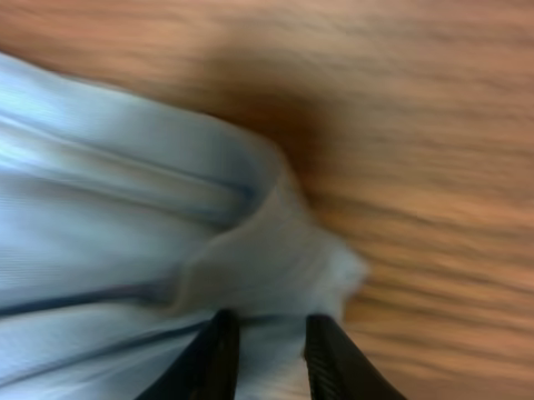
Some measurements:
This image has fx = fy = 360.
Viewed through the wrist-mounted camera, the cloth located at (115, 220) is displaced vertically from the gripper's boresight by 2.6cm up.
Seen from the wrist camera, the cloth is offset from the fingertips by 4.2cm left.
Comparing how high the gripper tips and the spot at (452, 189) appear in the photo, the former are lower.
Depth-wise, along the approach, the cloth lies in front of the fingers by 1.3cm.
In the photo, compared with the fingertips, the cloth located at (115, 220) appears higher.
